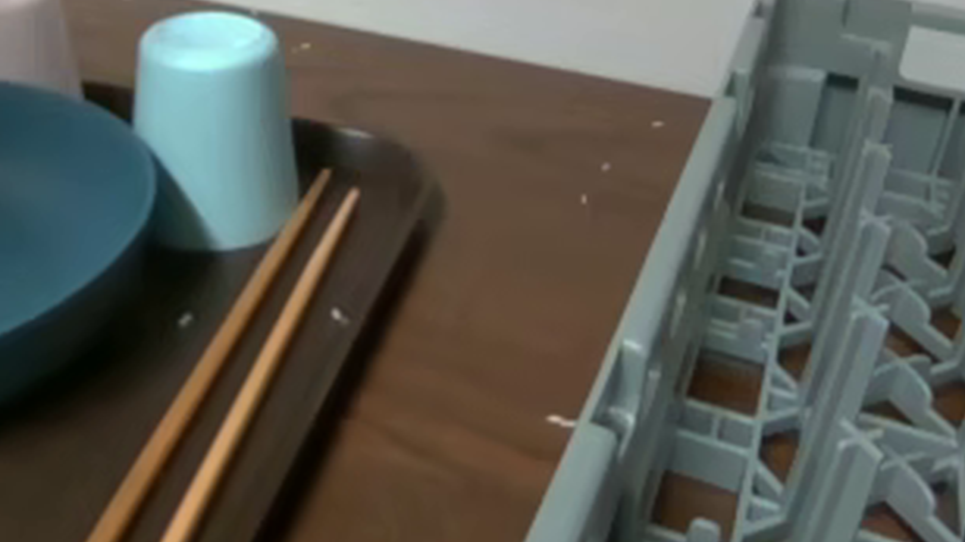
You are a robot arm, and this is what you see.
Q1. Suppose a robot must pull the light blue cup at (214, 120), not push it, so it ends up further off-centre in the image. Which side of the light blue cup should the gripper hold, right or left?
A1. left

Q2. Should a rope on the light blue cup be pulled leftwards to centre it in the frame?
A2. no

